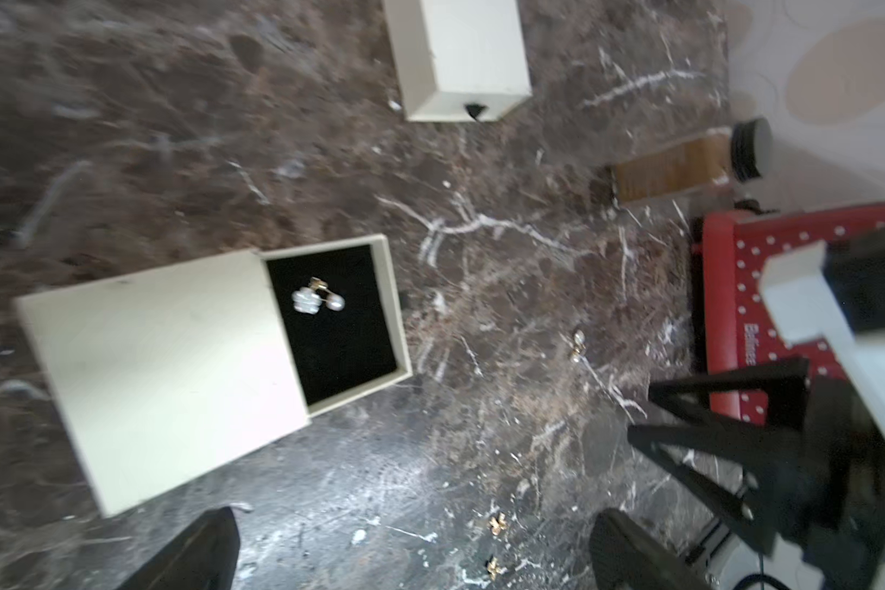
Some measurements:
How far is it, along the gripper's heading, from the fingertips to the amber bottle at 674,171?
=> About 26.7 cm
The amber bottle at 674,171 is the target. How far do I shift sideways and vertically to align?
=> Right by 22.4 cm, up by 5.6 cm
